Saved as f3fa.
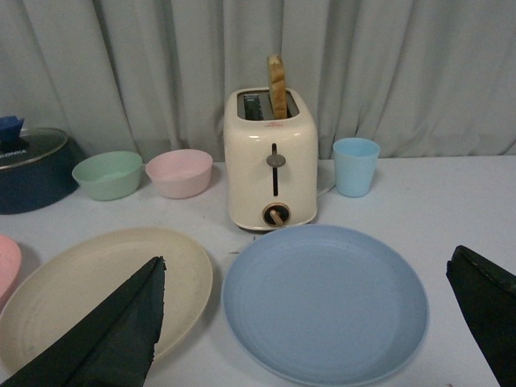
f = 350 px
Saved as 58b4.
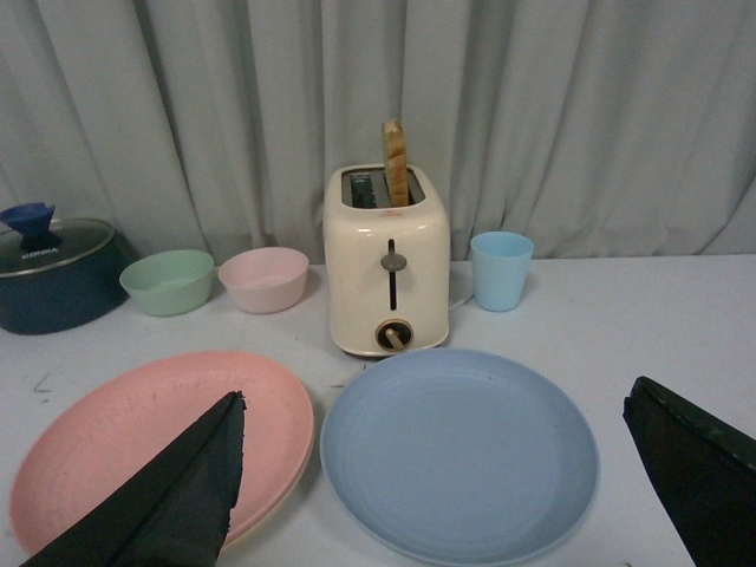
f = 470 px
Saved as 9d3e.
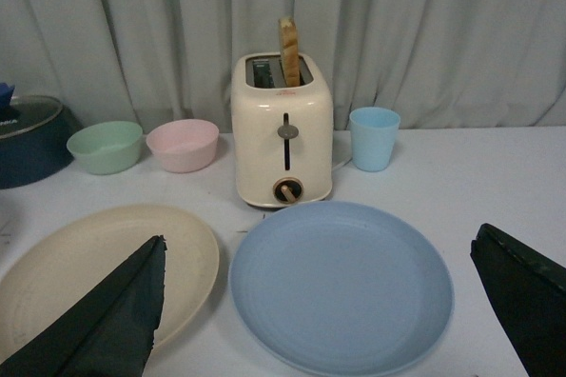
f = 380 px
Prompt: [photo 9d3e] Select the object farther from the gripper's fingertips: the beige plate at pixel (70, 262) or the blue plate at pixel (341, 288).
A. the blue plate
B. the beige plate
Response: B.

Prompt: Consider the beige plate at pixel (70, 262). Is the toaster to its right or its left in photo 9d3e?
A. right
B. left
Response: A.

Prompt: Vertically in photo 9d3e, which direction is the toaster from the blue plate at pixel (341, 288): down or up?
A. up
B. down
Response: A.

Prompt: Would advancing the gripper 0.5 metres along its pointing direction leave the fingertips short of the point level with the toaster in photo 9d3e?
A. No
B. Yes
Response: A.

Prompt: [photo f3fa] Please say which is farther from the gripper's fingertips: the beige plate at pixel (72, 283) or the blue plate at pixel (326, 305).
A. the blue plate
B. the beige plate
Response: B.

